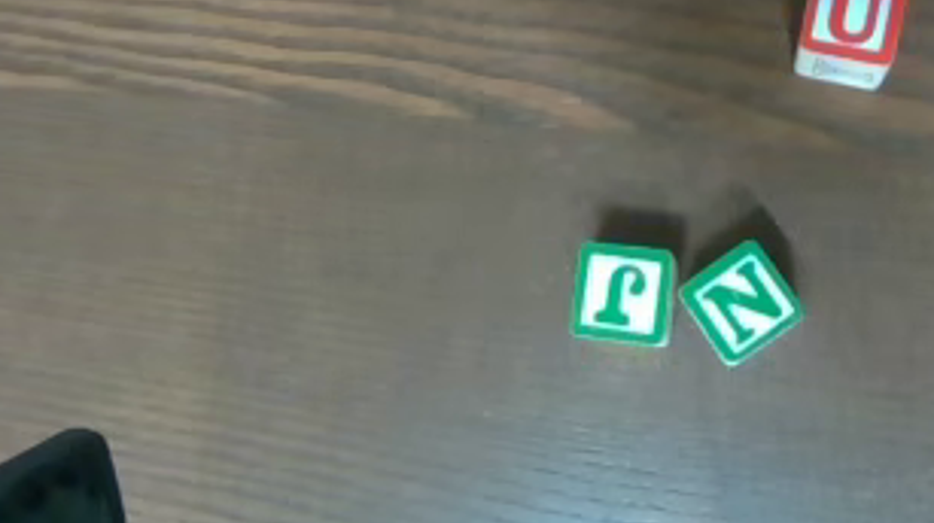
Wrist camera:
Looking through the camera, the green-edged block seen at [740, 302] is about 31cm away.
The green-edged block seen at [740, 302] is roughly 3cm across.
